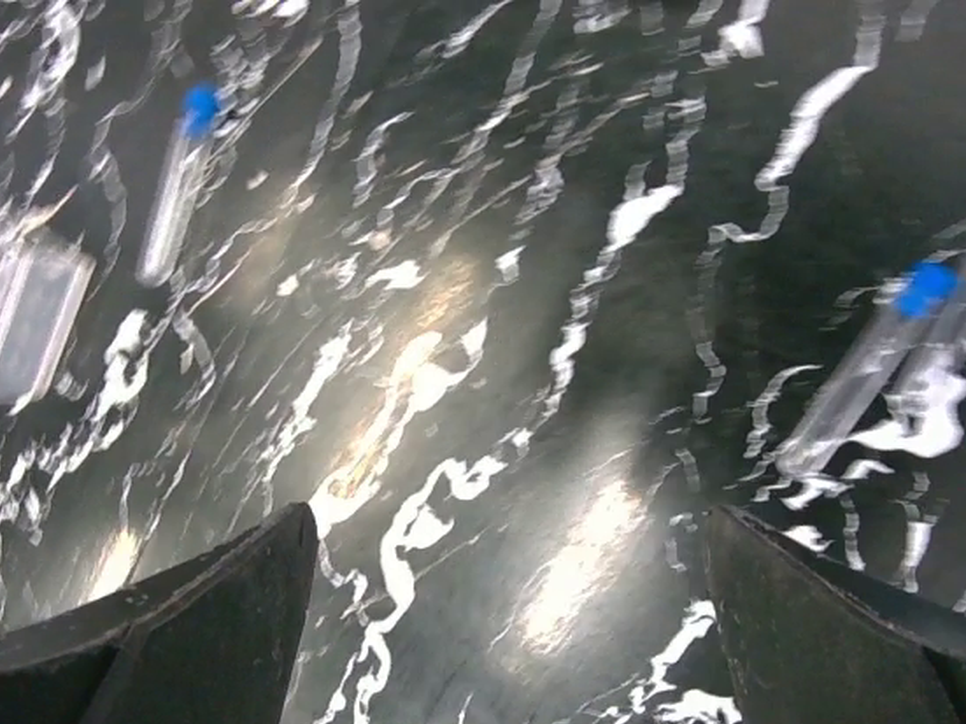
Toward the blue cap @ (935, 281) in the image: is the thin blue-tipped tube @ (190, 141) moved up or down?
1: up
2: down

2

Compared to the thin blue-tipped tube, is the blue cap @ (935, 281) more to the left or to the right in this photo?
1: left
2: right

2

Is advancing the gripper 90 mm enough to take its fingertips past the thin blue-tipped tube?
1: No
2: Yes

1

